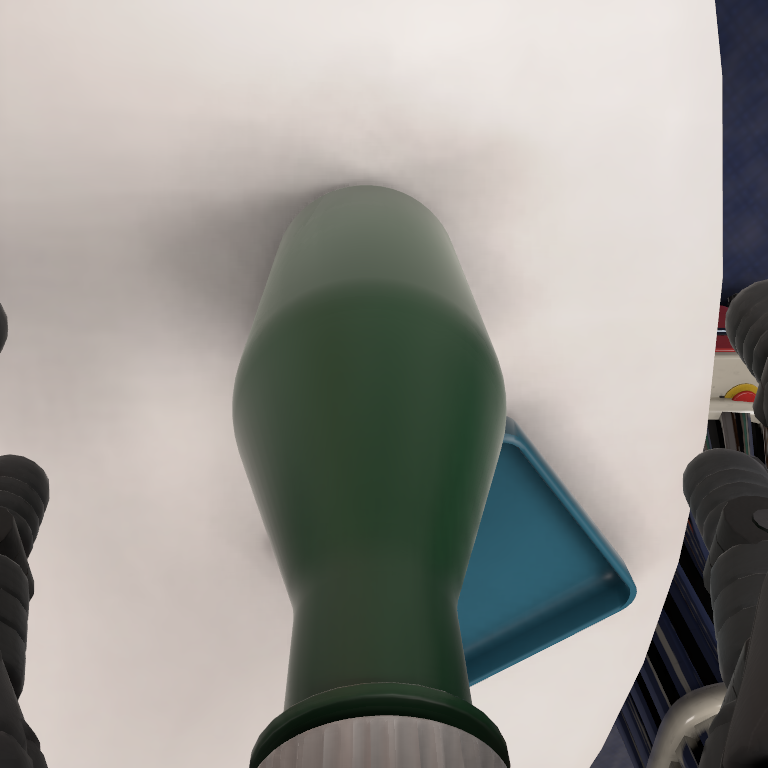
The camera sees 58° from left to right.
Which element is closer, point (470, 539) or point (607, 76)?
point (470, 539)

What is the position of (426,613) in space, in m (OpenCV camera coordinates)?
(0.005, 0.027, 0.082)

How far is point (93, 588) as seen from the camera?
10.83 inches

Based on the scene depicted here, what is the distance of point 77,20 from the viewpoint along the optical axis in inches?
7.08

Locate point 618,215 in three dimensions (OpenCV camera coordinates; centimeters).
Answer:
(7.2, -5.1, 20.9)

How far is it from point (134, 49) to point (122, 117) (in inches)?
0.72

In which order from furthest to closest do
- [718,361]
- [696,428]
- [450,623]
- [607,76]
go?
[718,361]
[696,428]
[607,76]
[450,623]

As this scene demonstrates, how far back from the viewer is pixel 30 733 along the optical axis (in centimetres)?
9.0

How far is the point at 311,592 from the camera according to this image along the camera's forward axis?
0.286ft

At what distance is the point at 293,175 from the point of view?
201 mm

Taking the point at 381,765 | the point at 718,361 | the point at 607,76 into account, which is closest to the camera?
the point at 381,765

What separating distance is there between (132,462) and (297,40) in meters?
0.152

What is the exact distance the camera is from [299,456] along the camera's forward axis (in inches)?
4.08

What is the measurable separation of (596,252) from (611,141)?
1.31 inches

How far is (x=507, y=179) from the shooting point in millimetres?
203

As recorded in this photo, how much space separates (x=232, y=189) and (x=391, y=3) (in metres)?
0.067

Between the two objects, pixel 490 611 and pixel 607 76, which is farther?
pixel 490 611

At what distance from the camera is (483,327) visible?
0.141 m

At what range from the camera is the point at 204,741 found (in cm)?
32.3

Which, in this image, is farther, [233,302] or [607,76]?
[233,302]

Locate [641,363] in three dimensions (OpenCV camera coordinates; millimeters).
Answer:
(88, -7, 234)

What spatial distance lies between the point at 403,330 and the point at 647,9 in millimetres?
130

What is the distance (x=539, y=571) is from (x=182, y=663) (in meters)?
0.158
